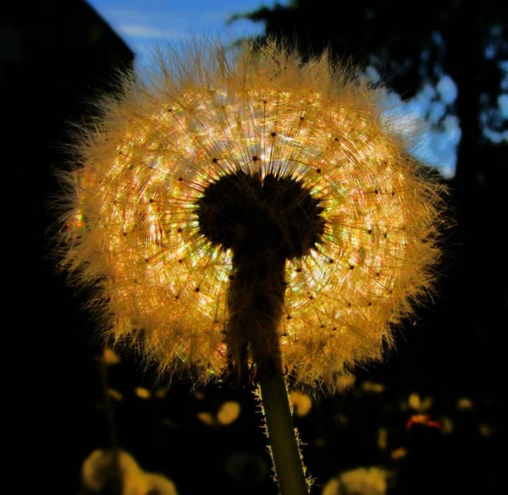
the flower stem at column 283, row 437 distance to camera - 97 millimeters
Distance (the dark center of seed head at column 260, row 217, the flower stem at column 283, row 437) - 26 millimeters
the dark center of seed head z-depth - 95 millimeters
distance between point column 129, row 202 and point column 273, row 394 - 30 millimeters
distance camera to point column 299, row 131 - 104 millimeters
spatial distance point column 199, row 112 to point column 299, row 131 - 13 millimeters
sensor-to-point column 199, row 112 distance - 105 millimeters
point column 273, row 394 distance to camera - 98 millimeters
